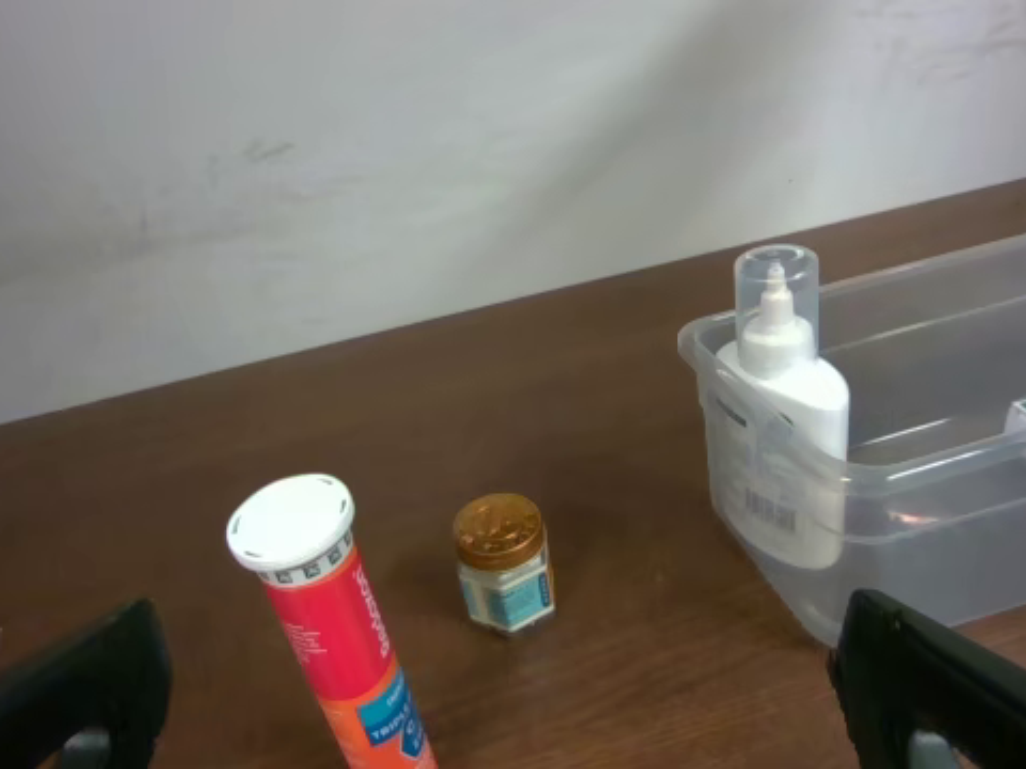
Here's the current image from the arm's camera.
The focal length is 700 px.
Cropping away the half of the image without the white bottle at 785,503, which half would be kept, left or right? Right
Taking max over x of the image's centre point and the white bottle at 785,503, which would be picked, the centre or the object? The object
